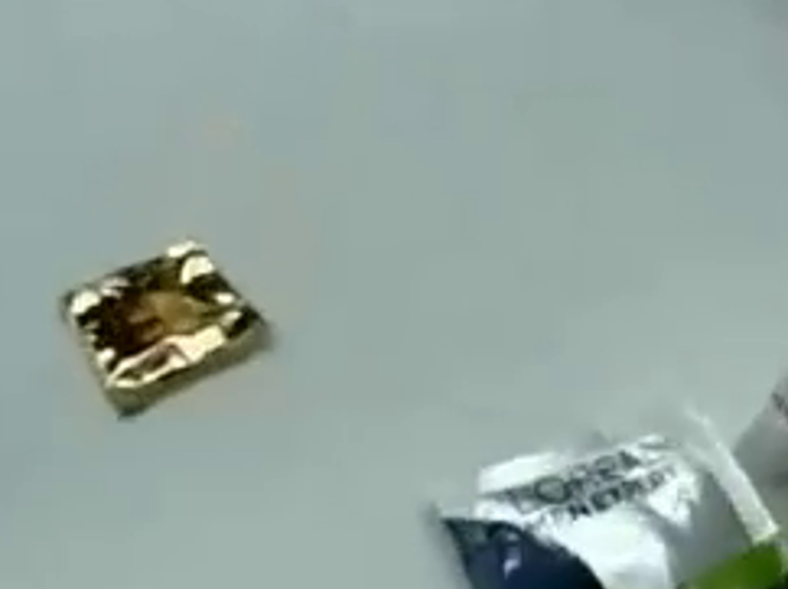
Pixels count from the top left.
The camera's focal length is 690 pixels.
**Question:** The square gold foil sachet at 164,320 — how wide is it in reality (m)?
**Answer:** Maybe 0.059 m.

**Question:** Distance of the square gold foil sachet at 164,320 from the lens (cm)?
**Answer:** I'd say 25.1 cm.

